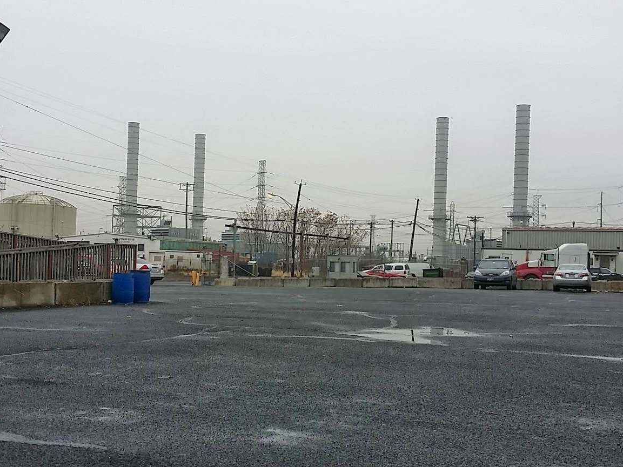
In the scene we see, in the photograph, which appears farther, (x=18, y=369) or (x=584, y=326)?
(x=584, y=326)

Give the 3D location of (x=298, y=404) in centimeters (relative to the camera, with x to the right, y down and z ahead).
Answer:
(-12, 157, 634)

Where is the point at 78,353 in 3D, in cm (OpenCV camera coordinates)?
(-311, 161, 920)

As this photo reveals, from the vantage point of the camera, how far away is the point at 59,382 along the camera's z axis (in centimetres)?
721

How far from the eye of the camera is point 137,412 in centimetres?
590

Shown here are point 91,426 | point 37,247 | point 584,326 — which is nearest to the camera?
point 91,426

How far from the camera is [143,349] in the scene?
9.74m

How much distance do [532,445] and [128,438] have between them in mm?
2971

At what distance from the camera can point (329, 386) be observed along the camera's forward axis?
23.6ft

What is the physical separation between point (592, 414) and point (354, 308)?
40.4 feet

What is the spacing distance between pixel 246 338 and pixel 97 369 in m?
3.31

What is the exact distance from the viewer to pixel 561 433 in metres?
5.39

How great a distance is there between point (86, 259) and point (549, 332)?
42.2 feet

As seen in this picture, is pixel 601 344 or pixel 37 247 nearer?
pixel 601 344

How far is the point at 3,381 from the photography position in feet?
23.6

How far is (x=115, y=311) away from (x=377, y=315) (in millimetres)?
6129

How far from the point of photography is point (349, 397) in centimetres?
666

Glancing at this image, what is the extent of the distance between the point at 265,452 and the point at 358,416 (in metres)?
1.28

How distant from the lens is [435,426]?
18.4ft

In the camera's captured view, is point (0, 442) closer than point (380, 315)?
Yes

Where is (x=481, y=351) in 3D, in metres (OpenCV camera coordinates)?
(2.45, 1.70, 9.96)

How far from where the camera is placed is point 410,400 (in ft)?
21.4

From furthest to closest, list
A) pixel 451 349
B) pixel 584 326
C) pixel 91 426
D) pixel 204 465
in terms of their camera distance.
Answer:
pixel 584 326 > pixel 451 349 > pixel 91 426 > pixel 204 465
